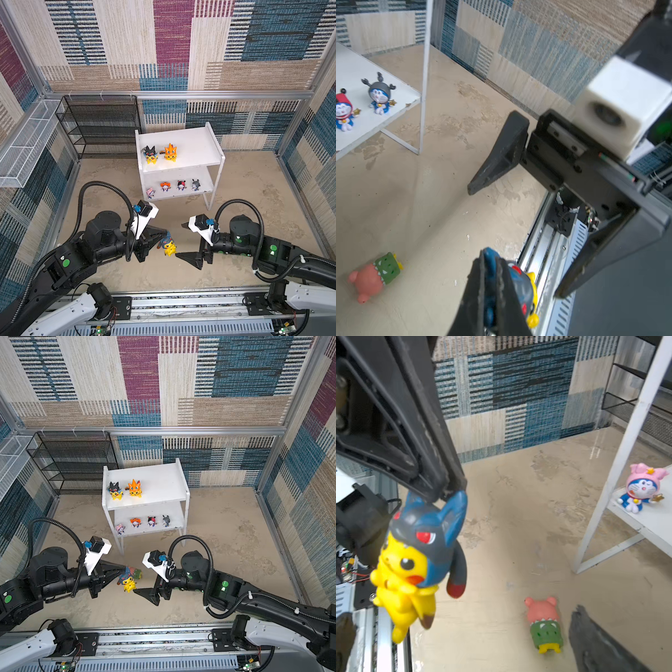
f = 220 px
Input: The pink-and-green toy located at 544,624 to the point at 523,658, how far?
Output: I'd say 0.056 metres.
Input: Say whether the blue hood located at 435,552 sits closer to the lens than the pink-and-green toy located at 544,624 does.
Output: yes
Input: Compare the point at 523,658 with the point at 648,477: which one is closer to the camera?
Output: I'd say the point at 648,477.
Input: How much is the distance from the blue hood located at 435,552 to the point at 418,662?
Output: My estimate is 0.298 metres.
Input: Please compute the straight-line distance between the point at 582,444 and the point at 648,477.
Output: Just about 0.489 metres.
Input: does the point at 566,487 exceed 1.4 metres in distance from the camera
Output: no
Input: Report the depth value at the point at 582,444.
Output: That's 0.721 metres.
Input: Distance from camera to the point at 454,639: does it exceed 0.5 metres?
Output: no
